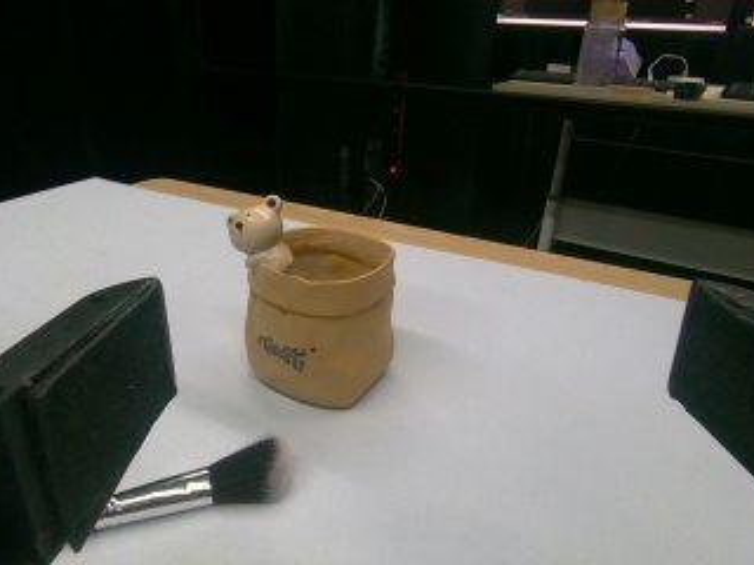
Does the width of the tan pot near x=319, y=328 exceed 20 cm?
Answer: No
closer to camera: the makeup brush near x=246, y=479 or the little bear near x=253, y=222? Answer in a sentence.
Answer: The makeup brush is closer.
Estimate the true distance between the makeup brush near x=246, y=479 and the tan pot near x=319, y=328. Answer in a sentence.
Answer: They're about 7.5 cm apart.
